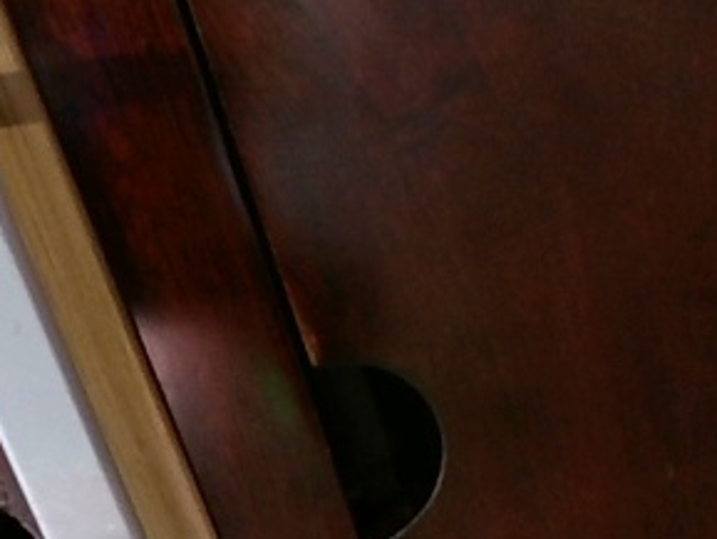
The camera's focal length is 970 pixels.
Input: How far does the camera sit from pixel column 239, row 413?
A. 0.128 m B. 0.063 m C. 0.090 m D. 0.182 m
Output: D. 0.182 m
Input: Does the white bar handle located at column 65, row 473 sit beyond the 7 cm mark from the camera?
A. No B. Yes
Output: B. Yes
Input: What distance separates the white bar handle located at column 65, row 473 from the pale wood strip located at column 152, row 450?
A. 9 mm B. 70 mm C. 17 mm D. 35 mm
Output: D. 35 mm
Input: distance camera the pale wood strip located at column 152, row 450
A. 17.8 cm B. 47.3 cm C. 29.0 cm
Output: A. 17.8 cm
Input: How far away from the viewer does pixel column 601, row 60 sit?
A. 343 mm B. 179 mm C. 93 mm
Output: B. 179 mm
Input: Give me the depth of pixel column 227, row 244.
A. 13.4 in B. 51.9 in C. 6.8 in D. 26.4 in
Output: C. 6.8 in
